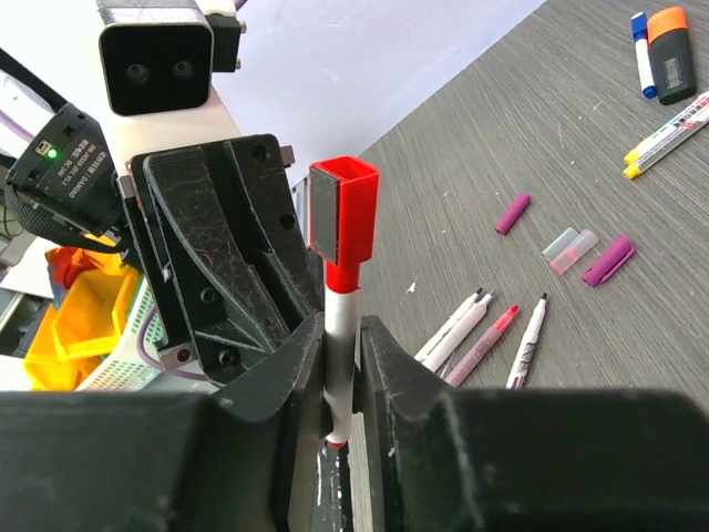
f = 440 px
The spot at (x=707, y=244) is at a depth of 0.28 metres.
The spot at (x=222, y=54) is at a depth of 0.18 metres.
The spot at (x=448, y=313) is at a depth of 0.40 metres.
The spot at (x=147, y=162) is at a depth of 0.17 metres.
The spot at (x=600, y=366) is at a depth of 0.28 metres.
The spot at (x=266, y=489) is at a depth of 0.06 metres.
